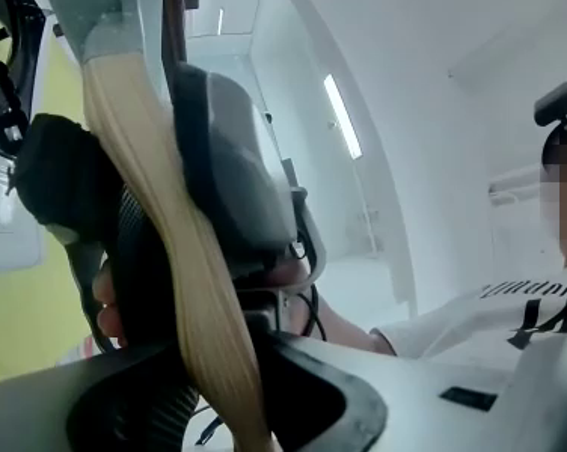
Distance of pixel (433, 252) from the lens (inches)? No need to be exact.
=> It's about 62 inches away.
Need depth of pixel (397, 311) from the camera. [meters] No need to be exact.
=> 1.52 meters or so.
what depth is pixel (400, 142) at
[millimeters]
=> Pixel (400, 142) sits about 1548 millimeters away.
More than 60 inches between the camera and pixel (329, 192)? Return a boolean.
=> True
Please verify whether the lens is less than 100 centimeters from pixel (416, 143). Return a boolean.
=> False
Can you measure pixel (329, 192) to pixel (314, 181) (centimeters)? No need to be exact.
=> Close to 29 centimeters.
